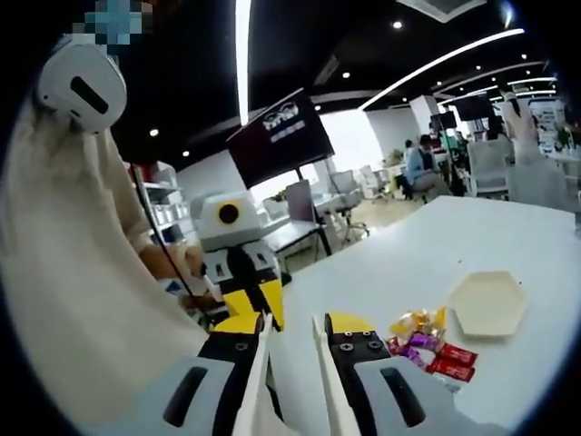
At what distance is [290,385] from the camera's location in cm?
28.8

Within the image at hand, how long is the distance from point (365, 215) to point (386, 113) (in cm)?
374.0

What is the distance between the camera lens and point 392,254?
0.632 m

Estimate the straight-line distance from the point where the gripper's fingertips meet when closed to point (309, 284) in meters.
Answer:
0.571

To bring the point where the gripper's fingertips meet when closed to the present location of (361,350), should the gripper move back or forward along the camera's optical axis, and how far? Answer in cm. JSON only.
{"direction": "back", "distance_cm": 6.3}

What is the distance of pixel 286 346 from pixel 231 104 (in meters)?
3.763

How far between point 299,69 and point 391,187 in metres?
3.030

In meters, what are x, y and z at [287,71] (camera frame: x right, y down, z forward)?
(-0.126, -2.641, 2.551)

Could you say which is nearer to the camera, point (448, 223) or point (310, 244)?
point (448, 223)

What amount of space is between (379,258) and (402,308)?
0.287 m

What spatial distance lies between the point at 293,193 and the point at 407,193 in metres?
1.927

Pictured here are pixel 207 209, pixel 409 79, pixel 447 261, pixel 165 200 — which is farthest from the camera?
pixel 409 79

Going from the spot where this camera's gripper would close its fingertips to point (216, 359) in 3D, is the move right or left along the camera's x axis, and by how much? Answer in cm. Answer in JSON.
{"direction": "left", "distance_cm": 4.1}

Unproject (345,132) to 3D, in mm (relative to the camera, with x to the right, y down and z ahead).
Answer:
(1415, -2536, 4769)

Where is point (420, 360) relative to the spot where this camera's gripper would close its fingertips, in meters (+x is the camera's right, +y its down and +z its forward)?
(0.213, 0.188, 0.089)

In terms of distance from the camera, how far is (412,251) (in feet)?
1.945

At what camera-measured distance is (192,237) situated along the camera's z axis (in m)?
3.179

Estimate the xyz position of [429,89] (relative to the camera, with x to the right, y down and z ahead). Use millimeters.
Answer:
(4126, -4084, 3619)

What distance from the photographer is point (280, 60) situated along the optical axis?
2.196m

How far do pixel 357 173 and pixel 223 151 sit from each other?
3438 millimetres

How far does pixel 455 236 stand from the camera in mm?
525

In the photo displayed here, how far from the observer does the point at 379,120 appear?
4.732 meters

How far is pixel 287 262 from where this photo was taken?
283.7 cm

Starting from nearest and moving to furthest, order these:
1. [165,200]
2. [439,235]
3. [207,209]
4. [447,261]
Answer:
[207,209] < [447,261] < [439,235] < [165,200]

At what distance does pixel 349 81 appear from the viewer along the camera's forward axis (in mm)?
3337

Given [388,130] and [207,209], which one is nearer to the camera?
[207,209]

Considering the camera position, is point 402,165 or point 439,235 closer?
point 439,235
